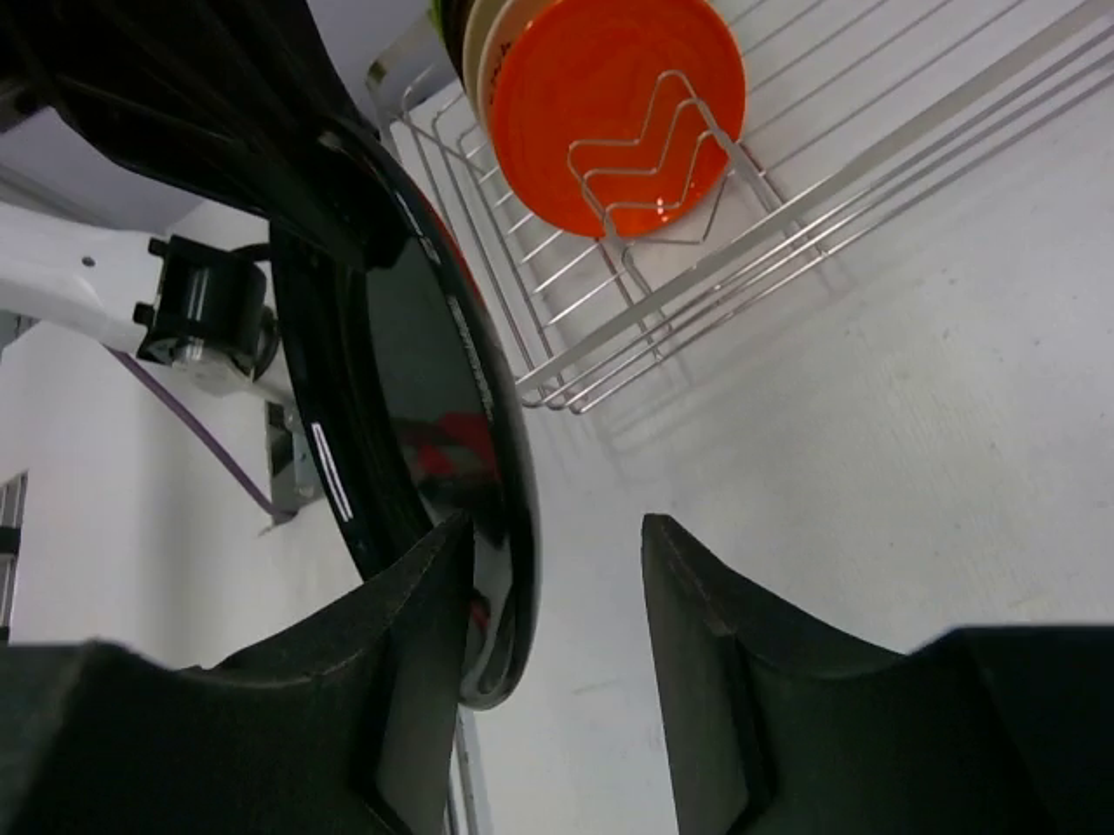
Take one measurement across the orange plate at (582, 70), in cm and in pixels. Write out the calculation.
Actual span ≈ 14.6 cm
Edge pixels: (491, 118), (742, 118)
Span in the image = 742 − 491 = 251 px
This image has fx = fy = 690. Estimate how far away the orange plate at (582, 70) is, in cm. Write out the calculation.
Depth = focal length × actual span ÷ span in the image = 690 × 14.6 ÷ 251 = 40.1 cm
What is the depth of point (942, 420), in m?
0.343
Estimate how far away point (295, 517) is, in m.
0.538
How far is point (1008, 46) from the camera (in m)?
0.378
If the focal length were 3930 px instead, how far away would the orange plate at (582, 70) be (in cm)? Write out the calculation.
Depth = focal length × actual span ÷ span in the image = 3930 × 14.6 ÷ 251 = 228.6 cm
